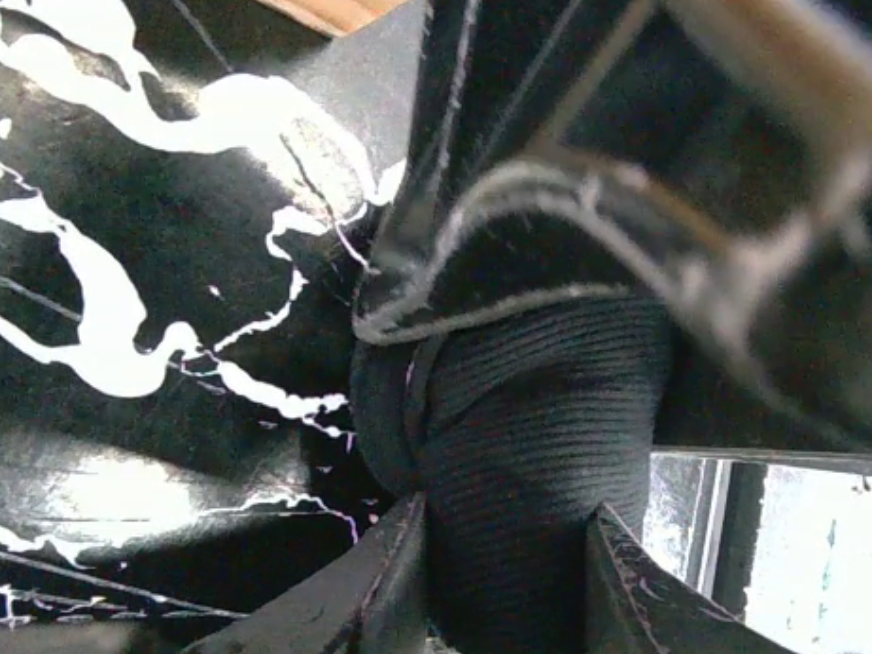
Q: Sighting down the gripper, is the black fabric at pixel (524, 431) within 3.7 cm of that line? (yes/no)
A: yes
